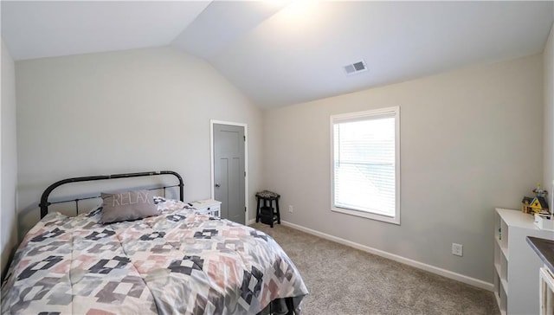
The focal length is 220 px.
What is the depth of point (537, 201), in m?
1.900
